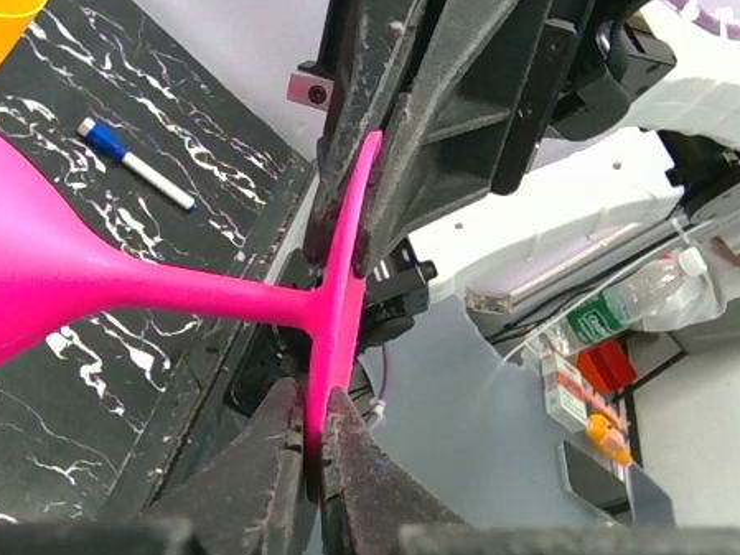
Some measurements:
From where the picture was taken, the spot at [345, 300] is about 0.142 m away.
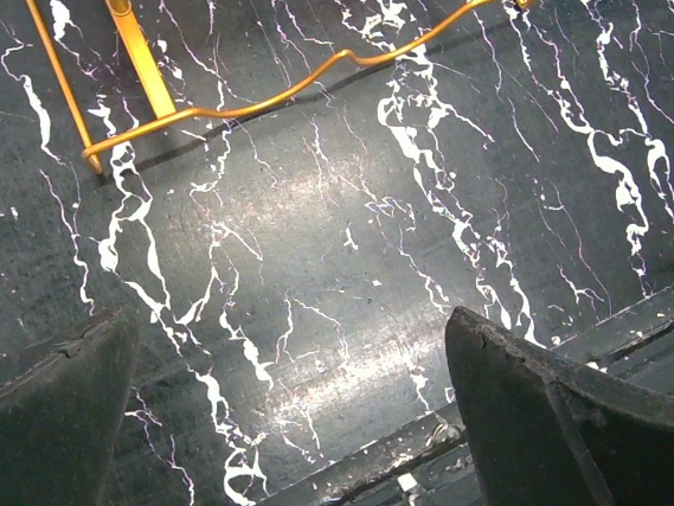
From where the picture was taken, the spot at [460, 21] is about 0.395 m away.
